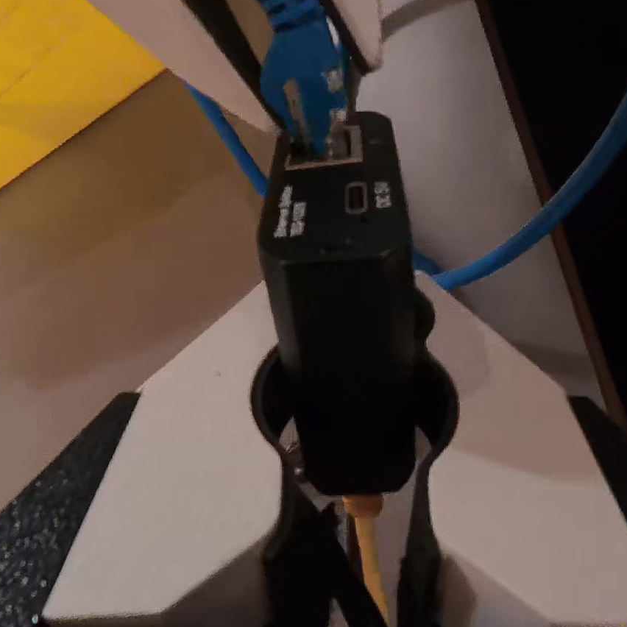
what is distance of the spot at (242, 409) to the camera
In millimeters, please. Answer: 91 millimeters from the camera.
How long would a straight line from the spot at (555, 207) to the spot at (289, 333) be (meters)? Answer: ~0.113 meters
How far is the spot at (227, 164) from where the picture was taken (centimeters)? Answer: The spot at (227, 164) sits about 29.4 centimeters away.
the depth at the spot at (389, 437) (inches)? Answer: Roughly 3.8 inches.
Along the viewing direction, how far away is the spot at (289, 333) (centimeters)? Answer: Its depth is about 8.7 centimeters.
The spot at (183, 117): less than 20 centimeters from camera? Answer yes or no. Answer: no
